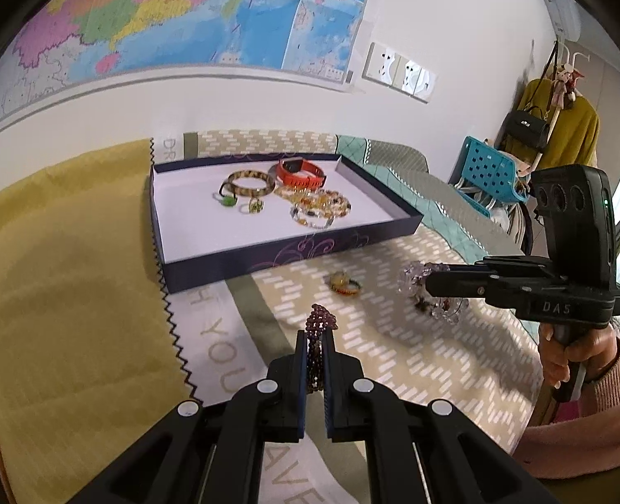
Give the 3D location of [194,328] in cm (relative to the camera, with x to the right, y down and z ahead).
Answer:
(-7.9, 5.1, 15.4)

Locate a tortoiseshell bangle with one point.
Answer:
(251, 182)

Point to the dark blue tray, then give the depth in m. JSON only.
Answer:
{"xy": [294, 258], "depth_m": 0.221}

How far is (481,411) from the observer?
13.5cm

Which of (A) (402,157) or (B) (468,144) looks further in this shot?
(B) (468,144)

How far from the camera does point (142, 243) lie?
0.660ft

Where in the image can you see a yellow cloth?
(63, 258)

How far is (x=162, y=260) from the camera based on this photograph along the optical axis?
15.2cm

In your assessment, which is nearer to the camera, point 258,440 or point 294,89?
point 258,440

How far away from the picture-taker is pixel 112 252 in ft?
0.601

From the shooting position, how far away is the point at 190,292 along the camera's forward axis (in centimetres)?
17.5

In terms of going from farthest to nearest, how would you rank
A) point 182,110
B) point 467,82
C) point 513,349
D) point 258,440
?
1. point 467,82
2. point 182,110
3. point 513,349
4. point 258,440

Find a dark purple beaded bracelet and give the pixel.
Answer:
[320,319]

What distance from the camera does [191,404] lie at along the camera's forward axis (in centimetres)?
6.3

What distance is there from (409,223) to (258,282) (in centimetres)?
19.7

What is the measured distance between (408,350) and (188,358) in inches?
6.34

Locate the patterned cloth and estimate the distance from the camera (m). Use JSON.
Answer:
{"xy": [415, 353], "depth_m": 0.178}

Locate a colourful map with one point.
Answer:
(166, 26)

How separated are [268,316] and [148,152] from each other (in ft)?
1.013

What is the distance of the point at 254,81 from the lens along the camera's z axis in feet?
1.111

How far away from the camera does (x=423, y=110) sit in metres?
0.568

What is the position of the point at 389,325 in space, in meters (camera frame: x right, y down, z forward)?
(0.066, 0.060, 0.195)

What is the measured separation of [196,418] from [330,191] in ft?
1.039
